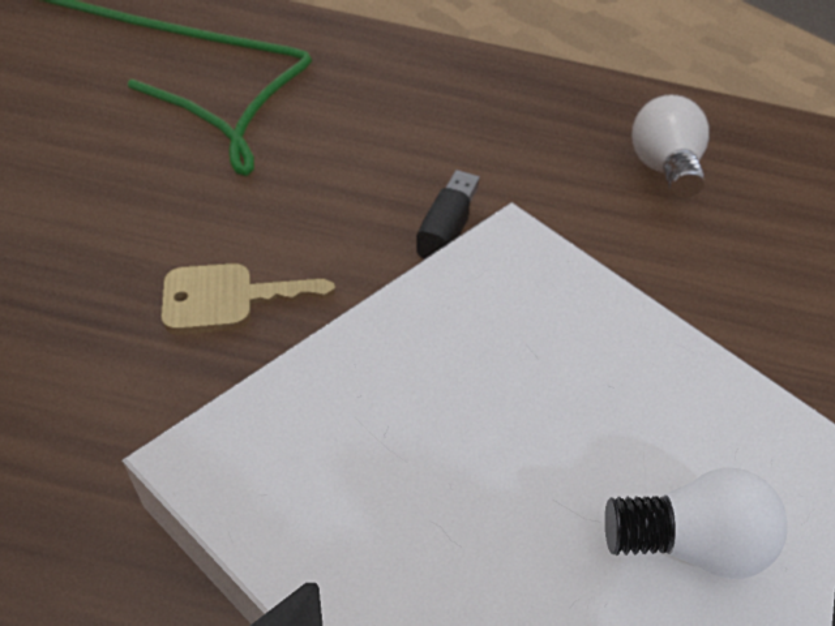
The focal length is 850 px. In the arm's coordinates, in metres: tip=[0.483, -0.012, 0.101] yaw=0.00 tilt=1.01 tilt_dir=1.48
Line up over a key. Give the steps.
Key: pixel (225, 298)
Spot straight below the gripper: below the image
Error right in the image ≈ -0.092 m
Error up in the image ≈ 0.102 m
Image right, in the arm's axes = (cos(yaw), sin(yaw)) = (cos(0.00), sin(0.00)) = (1.000, 0.000)
Image up, in the arm's axes = (-sin(yaw), cos(yaw)) = (0.000, 1.000)
Move = error right × image right + error up × image up = -0.092 × (1.000, 0.000) + 0.102 × (0.000, 1.000) = (-0.092, 0.102) m
Goal = tip + move = (0.483, -0.012) + (-0.092, 0.102) = (0.391, 0.090) m
Length of the move = √((-0.092)² + 0.102²) = 0.137 m
Lined up to begin with (within 0.02 m)? 0.137 ≥ 0.02, so no
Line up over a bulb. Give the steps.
Bulb: pixel (705, 523)
Spot straight below the gripper: below the image
Error right in the image ≈ 0.027 m
Error up in the image ≈ 0.023 m
Image right, in the arm's axes = (cos(yaw), sin(yaw)) = (cos(0.00), sin(0.00)) = (1.000, 0.000)
Image up, in the arm's axes = (-sin(yaw), cos(yaw)) = (0.000, 1.000)
Move = error right × image right + error up × image up = 0.027 × (1.000, 0.000) + 0.023 × (0.000, 1.000) = (0.027, 0.023) m
Goal = tip + move = (0.483, -0.012) + (0.027, 0.023) = (0.510, 0.011) m
Length of the move = √(0.027² + 0.023²) = 0.035 m
Lined up to begin with (within 0.02 m)? 0.035 ≥ 0.02, so no
